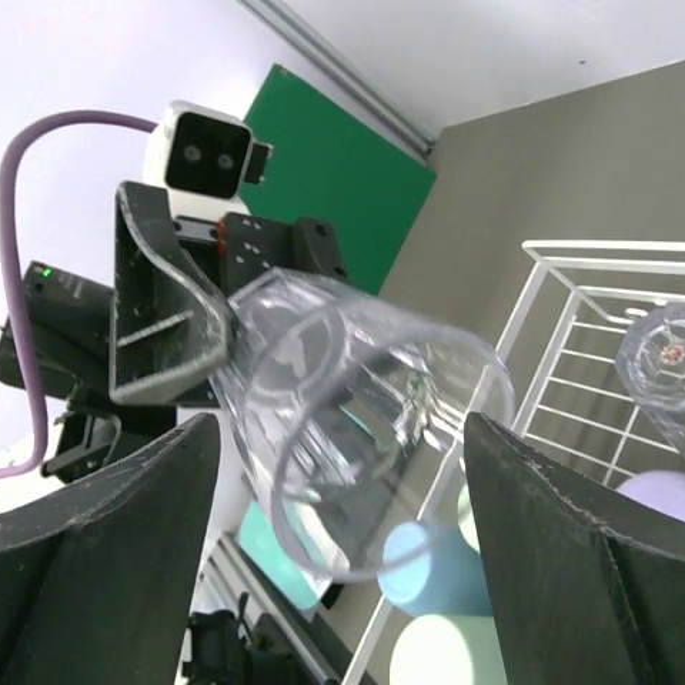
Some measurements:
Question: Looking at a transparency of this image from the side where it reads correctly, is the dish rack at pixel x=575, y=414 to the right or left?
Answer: right

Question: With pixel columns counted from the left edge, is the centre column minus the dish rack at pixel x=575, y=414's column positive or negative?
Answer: negative

